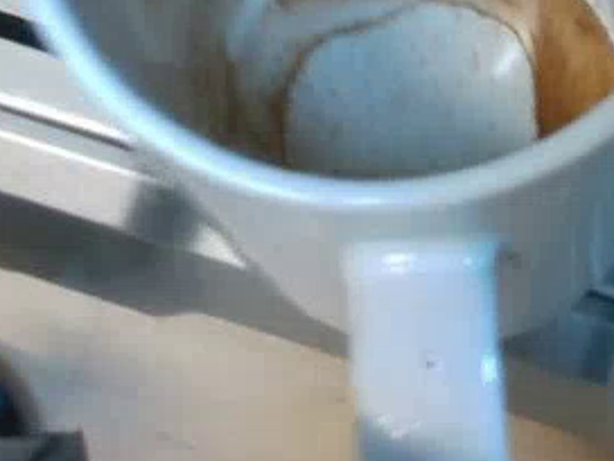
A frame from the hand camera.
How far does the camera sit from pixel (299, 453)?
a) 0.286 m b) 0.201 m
a)
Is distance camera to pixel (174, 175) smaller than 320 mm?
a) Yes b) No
a)
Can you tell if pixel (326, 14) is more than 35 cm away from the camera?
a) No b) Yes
a)
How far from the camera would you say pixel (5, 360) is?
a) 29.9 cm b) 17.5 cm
a)
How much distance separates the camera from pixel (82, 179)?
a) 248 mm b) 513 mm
a)
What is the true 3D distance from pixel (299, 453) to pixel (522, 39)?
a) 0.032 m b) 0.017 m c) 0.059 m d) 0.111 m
d)
